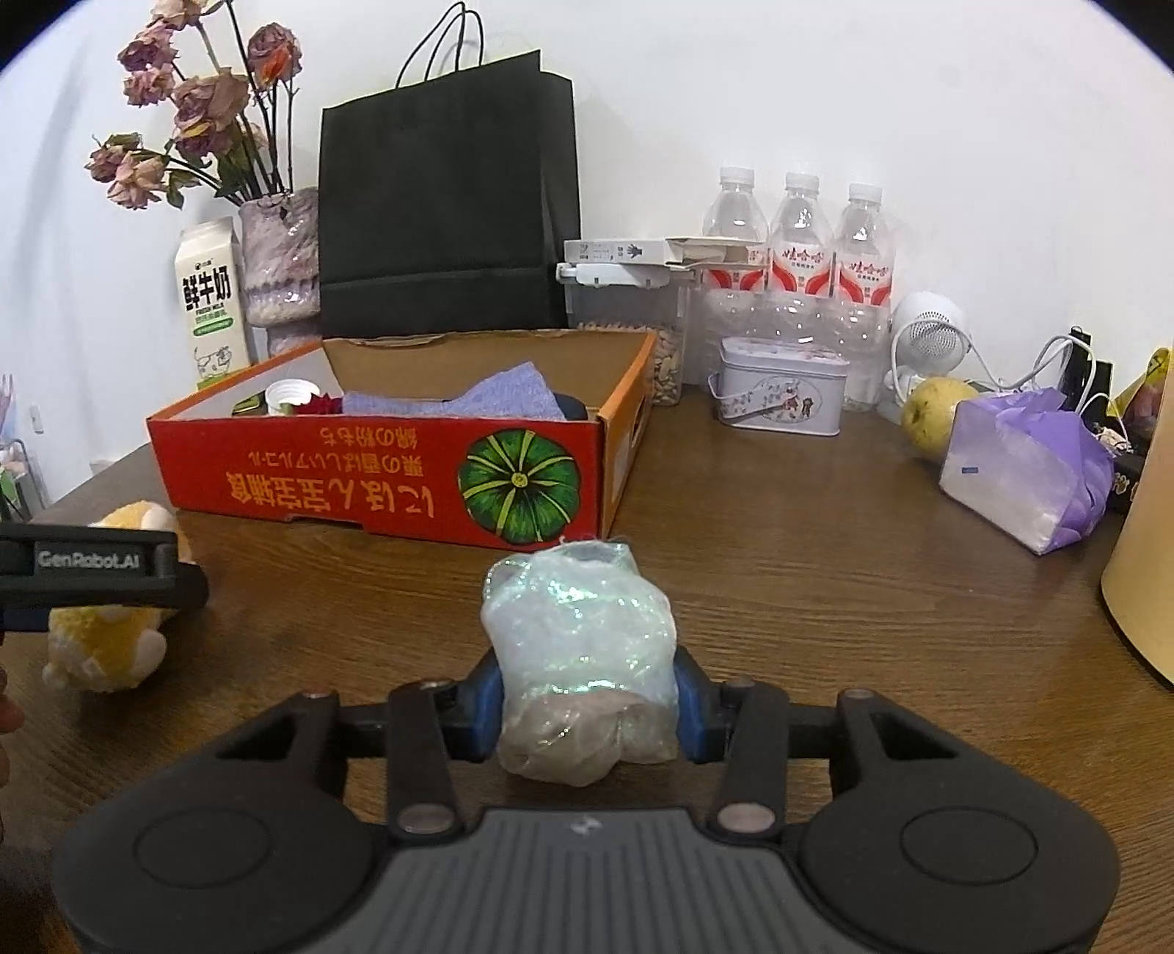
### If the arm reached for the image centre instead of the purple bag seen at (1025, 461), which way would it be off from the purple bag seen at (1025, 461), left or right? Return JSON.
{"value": "left"}

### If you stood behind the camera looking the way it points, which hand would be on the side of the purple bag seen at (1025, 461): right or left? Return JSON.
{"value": "right"}

